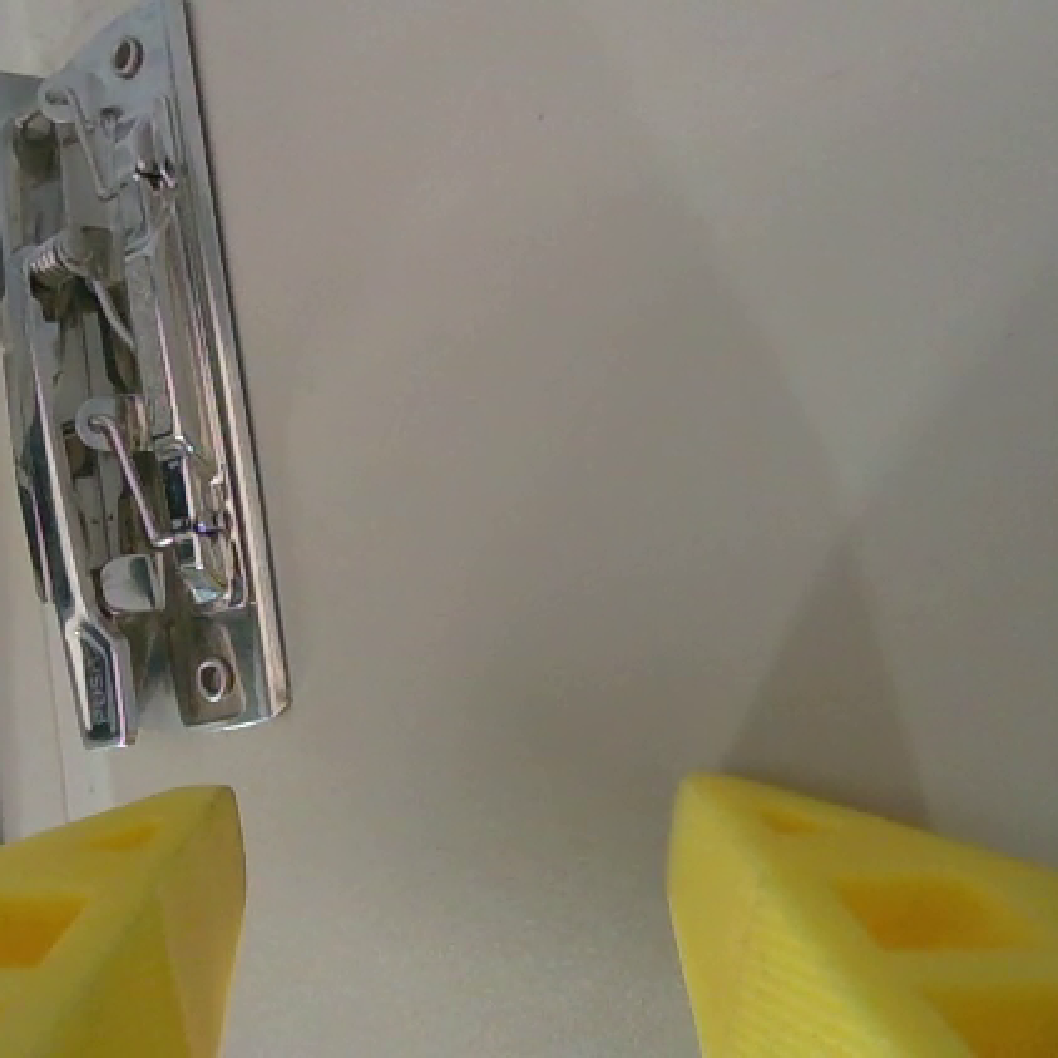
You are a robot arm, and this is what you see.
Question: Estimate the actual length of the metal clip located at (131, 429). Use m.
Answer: I'd put the metal clip located at (131, 429) at 0.092 meters.

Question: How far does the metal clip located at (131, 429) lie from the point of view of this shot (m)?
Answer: That's 0.133 meters.

